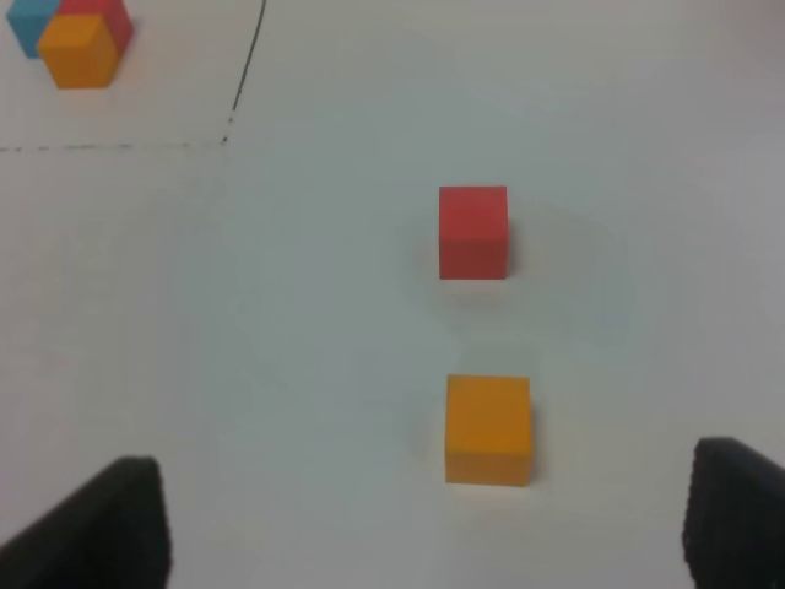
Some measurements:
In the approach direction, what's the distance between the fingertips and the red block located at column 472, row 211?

About 31.3 cm along the axis.

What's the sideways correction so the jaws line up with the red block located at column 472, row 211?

Looks like 4.4 cm to the right.

